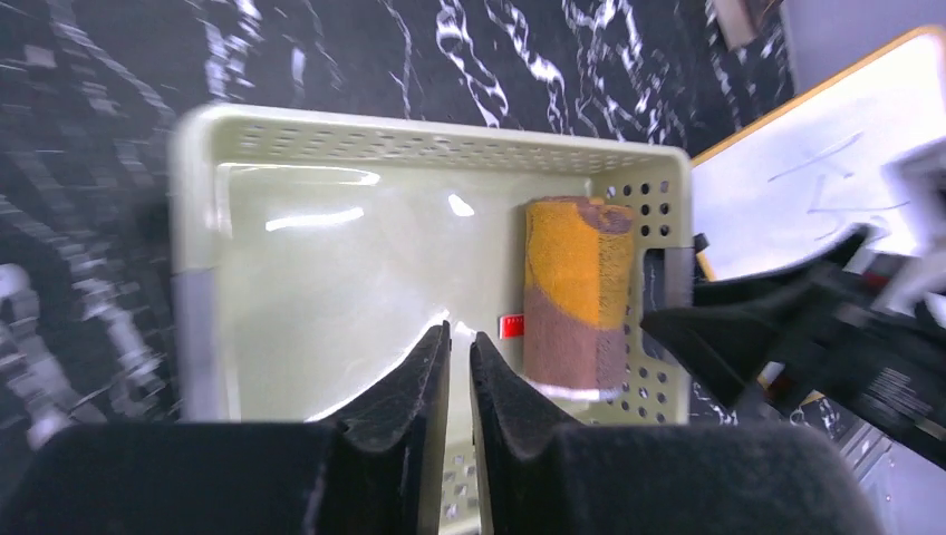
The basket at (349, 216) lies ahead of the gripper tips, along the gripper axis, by 13.4 cm.
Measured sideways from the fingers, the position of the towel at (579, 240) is 7.6 cm to the right.
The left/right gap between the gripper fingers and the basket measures 6.9 cm to the left.
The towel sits 31.3 cm from the camera.
